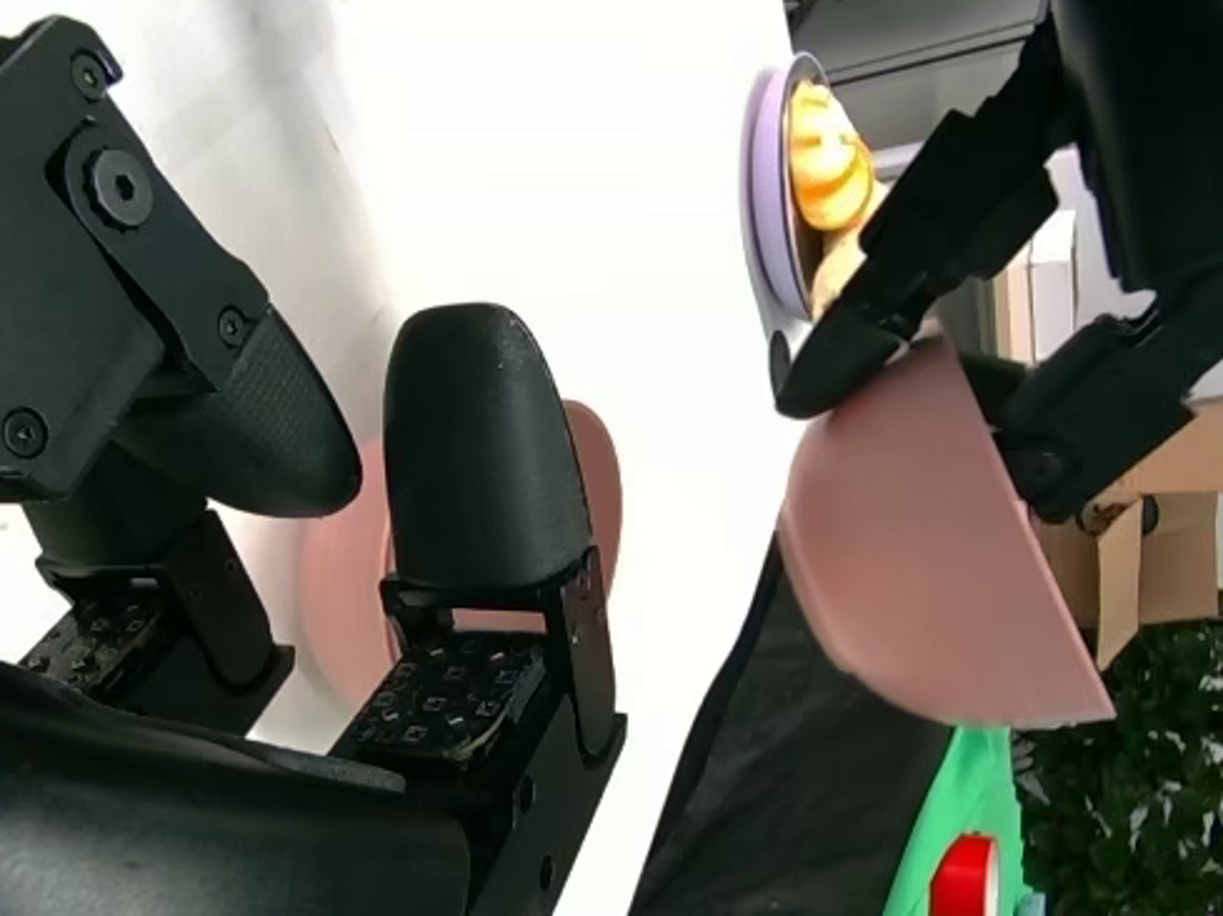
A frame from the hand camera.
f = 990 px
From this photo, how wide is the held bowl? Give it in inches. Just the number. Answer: 2.8
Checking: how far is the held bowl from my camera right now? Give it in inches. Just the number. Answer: 10.6
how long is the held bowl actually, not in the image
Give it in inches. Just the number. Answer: 4.0
